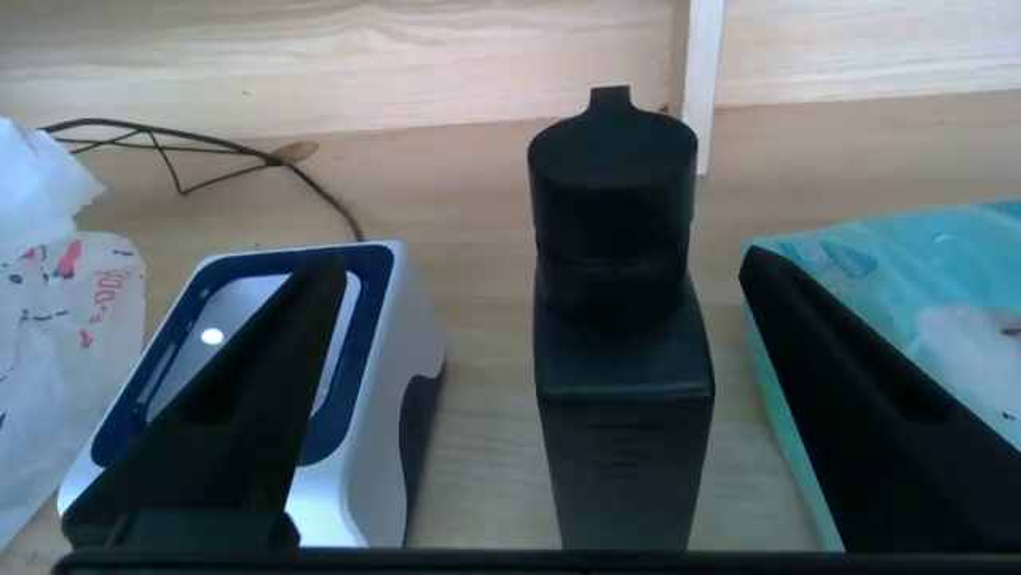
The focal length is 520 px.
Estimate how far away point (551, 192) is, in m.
0.090
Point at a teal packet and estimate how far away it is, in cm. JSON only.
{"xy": [916, 320], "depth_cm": 14.3}
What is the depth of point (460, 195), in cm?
37.6
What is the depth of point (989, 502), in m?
0.064
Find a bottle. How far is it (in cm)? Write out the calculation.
Location: (619, 320)
Edges: (533, 324), (700, 314)
Span in pixels = sqrt((700 - 533)^2 + (324 - 314)^2) = 167 px
Physical span: about 3.4 cm
Depth = focal length * physical span / span in pixels = 520 * 3.4 / 167 = 10.6 cm
